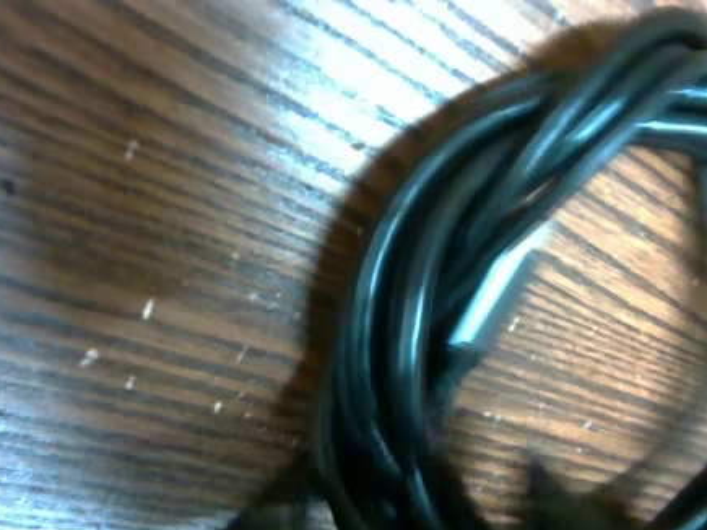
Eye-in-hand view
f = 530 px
Question: Horizontal and vertical move so the jaws point at the coil at (x=618, y=293)? A rough figure will do. Answer in a sentence.
Answer: You point straight at the coil at (x=618, y=293) after moving 4 cm to the right and 2 cm up.

Question: If I want the fingers aimed exactly at the silvery plug at (x=496, y=293), how do I shift them without going forward? A rough figure will do. Answer in a sentence.
Answer: In the wrist camera view, aligning the jaws with the silvery plug at (x=496, y=293) takes a move of 1 cm to the right and 3 cm up.

Question: if the hand moves 1.4 cm straight ahead, does it still fall short of the coil at (x=618, y=293)
Reply YES or NO.
Answer: YES

Question: Checking: how far is the silvery plug at (x=496, y=293) from my camera right now? A rough figure will do. Answer in a sentence.
Answer: In this image, the depth of the silvery plug at (x=496, y=293) is roughly 9 cm.

